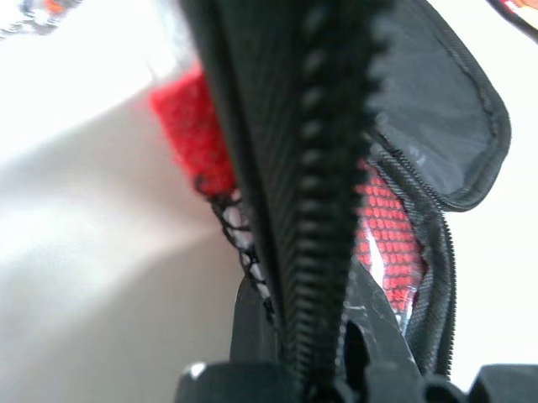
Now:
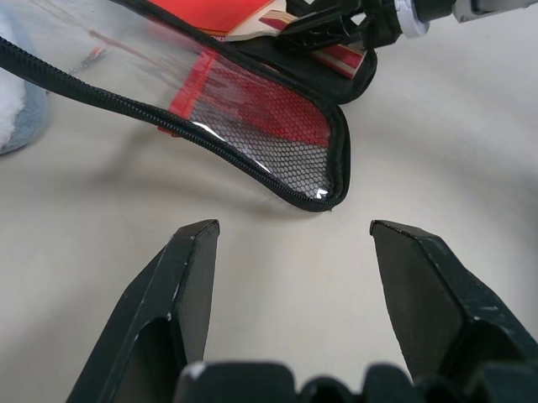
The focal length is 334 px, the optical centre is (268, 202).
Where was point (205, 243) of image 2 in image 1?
on the gripper
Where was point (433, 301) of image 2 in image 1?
on the gripper
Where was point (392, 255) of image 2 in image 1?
on the gripper
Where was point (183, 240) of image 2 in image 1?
on the gripper
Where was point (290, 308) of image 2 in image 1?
out of view
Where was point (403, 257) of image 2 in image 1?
on the gripper
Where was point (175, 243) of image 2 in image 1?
on the gripper
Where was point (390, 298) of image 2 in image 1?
on the gripper
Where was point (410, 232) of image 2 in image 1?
on the gripper
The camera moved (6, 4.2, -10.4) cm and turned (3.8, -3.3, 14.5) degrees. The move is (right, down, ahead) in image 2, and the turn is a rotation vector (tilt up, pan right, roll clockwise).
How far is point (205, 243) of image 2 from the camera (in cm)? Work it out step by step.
Same point in image 1: it moves with the camera, so can't triangulate
Estimated depth ≈ 8.2 cm
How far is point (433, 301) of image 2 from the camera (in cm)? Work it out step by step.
Same point in image 1: it moves with the camera, so can't triangulate
Estimated depth ≈ 6.7 cm
